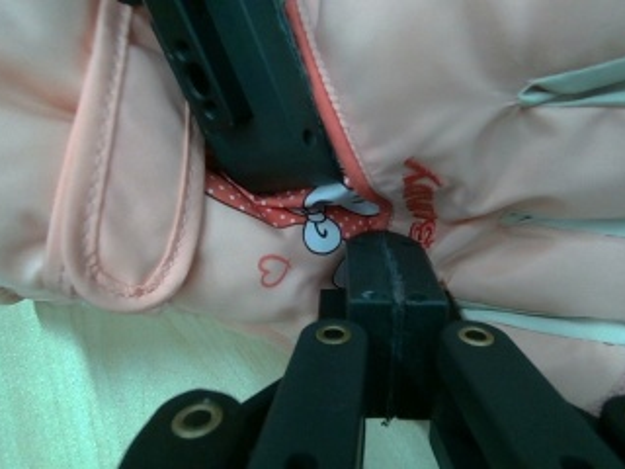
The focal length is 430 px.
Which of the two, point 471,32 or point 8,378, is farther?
point 8,378

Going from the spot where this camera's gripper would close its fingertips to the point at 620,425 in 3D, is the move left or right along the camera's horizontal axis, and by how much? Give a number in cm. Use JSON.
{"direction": "right", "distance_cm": 2.2}

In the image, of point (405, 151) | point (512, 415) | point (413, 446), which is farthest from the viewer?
point (413, 446)

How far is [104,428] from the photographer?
11.7 centimetres

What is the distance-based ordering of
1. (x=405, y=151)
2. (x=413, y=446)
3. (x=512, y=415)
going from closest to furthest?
(x=512, y=415)
(x=405, y=151)
(x=413, y=446)

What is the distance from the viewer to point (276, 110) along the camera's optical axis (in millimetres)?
68

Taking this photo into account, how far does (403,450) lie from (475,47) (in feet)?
0.32

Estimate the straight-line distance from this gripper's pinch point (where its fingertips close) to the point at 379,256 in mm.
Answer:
29

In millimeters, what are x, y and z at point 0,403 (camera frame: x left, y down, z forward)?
(86, 47, 122)

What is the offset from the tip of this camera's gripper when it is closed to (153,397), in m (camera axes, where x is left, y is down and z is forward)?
(0.059, 0.039, 0.008)

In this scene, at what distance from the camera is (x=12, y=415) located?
0.396 ft

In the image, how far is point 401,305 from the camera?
70 millimetres

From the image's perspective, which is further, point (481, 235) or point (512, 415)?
point (481, 235)

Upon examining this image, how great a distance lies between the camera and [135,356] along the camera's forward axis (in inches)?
4.94

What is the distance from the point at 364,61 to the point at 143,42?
0.04m

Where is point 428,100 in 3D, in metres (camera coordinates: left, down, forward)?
(-0.023, -0.027, 0.083)

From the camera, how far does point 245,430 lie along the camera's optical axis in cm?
5.5

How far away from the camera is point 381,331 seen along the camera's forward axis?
0.07 metres

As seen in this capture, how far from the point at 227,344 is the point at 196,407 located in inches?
2.72

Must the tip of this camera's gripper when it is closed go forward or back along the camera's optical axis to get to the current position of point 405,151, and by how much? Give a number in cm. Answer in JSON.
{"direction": "back", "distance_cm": 3.6}

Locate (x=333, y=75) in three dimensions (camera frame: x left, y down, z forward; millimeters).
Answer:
(-4, -28, 73)

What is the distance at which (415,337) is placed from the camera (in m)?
0.07

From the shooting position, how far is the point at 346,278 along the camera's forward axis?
78 millimetres

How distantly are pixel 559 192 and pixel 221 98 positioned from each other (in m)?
0.06

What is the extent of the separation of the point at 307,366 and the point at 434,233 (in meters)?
0.04

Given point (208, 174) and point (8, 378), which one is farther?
point (8, 378)

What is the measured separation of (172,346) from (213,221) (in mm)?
54
